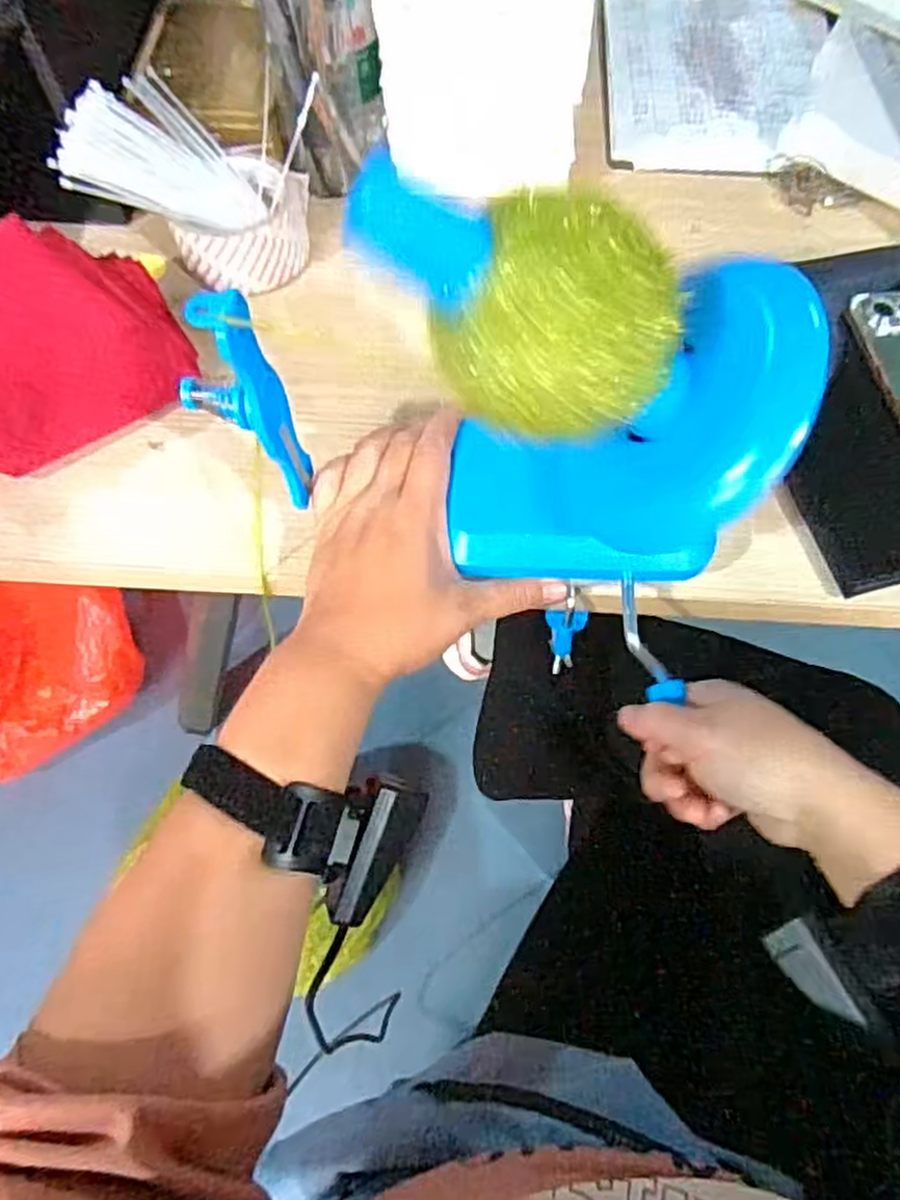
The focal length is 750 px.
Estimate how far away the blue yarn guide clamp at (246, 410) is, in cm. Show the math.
Endpoints: (203, 290), (299, 510)
Actual size: about 11.4 cm
Apparent size = sqrt((299 - 203)^2 + (510 - 290)^2) = 240 px
Depth = focal length * actual size / apparent size = 750 * 11.4 / 240 = 35.6 cm
